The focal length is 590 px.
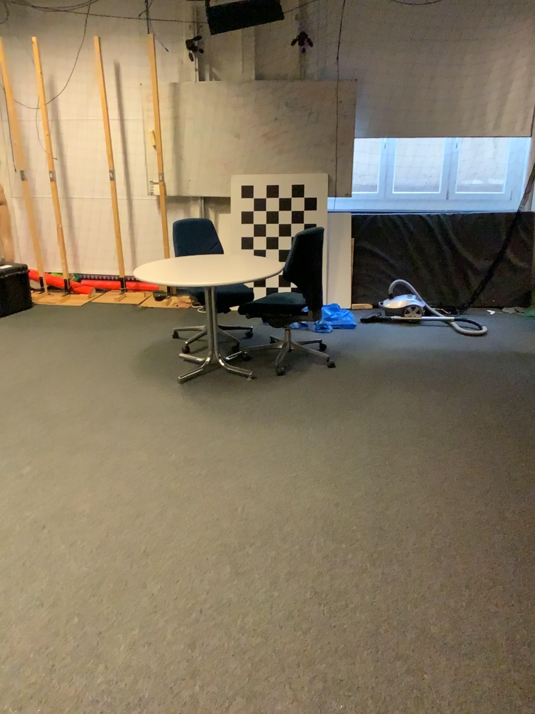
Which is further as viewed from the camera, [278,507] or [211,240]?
[211,240]

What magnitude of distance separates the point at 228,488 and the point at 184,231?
8.48 ft

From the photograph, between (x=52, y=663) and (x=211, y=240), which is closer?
(x=52, y=663)

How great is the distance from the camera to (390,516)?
8.24ft

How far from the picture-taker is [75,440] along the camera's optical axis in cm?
317

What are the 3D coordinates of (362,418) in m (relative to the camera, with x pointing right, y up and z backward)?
(0.55, -0.40, -3.41)

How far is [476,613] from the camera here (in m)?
1.99

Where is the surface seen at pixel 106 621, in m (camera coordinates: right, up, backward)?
(-0.53, -0.90, -1.95)

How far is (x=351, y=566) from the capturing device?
221 cm

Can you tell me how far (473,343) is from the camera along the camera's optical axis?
467 centimetres

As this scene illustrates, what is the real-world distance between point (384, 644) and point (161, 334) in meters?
3.44

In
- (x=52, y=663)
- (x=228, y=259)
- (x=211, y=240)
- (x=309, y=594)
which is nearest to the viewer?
(x=52, y=663)

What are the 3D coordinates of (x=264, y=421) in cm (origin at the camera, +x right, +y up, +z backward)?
(-1, -41, -338)

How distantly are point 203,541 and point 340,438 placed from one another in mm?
1088

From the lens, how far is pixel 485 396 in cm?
370

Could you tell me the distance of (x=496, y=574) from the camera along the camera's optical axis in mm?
2162

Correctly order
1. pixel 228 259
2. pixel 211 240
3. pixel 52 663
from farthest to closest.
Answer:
pixel 211 240 > pixel 228 259 > pixel 52 663

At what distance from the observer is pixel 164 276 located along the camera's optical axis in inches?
150

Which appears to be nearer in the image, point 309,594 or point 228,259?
point 309,594

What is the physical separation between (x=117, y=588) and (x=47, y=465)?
1026mm

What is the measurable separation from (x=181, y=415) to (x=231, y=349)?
1.18 meters

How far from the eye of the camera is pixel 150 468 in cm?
289

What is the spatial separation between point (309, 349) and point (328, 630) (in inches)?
110
